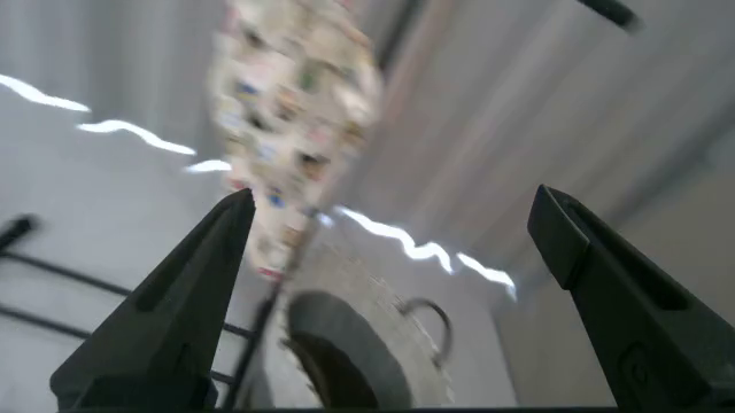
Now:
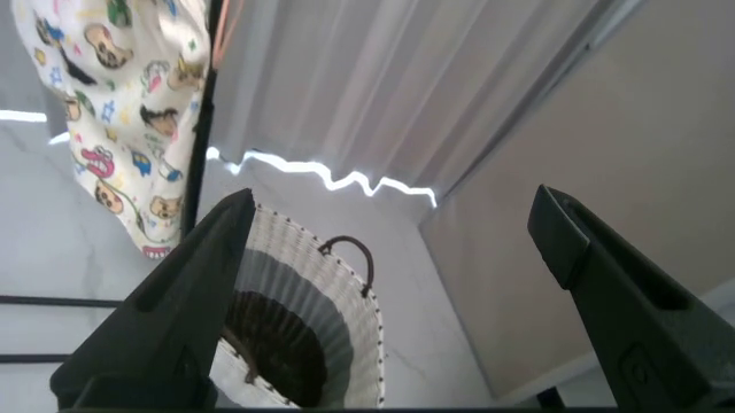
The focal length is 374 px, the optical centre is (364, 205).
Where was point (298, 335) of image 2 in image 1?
[357, 392]
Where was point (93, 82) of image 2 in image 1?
[268, 128]
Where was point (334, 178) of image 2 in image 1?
[415, 247]
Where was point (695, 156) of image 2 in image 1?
out of view
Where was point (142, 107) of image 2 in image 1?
[302, 153]
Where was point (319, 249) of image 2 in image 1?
[399, 308]
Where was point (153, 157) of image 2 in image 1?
[288, 194]
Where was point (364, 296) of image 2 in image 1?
[436, 366]
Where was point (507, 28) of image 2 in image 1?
[613, 130]
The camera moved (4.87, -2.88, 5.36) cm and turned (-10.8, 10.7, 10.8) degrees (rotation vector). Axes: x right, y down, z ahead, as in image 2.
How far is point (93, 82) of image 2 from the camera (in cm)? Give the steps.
In image 1: (268, 128)
Lens distortion: small
Without the rotation = (268, 128) rotated by (10.8, -10.7, -10.8) degrees = (159, 72)
Disparity in x = 159 − 93 = 66 px
Pixels from centre = 159 − 364 = -205 px
Depth = (focal length × move right − pixels from centre × move ahead) / disparity = (374 × 4.87 − (-205) × 5.36) / 66 = (1821.38 − (-1098.8)) / 66 = 2920.18 / 66 = 44.2 cm
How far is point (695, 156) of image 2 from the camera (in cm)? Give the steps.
In image 1: out of view, so can't triangulate
Depth ≈ 93.5 cm
